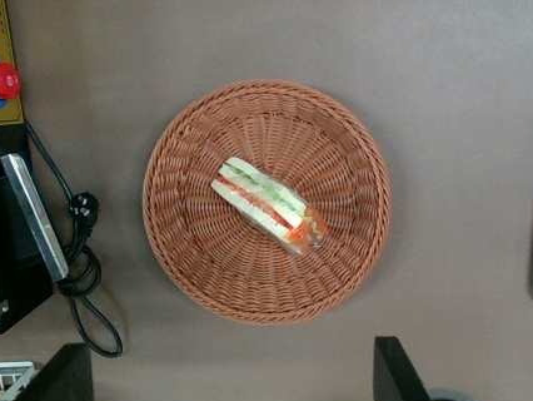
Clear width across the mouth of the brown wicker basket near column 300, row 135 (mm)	274 millimeters
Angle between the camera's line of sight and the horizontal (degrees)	77 degrees
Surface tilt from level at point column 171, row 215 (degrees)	57 degrees
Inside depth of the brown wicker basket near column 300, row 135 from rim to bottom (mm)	44 millimeters
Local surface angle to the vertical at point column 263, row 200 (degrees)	40 degrees
